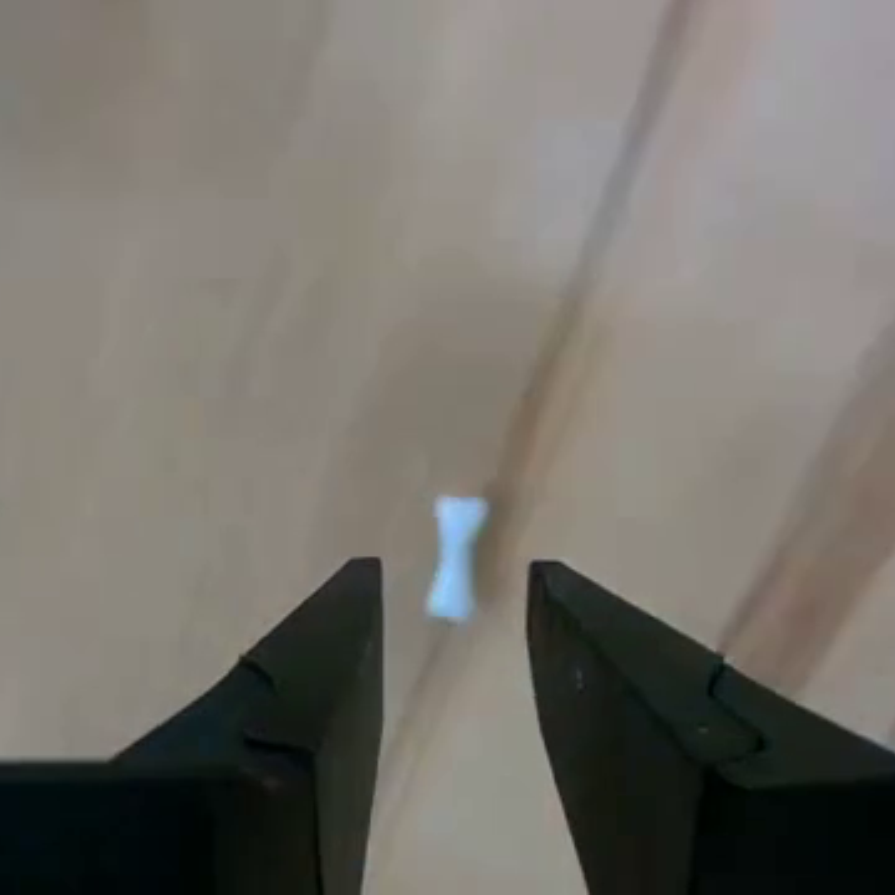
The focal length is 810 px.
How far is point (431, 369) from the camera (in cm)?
15.0
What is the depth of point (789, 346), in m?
0.149
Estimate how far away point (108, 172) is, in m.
0.140
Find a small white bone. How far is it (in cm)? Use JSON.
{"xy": [458, 510], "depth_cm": 15.7}
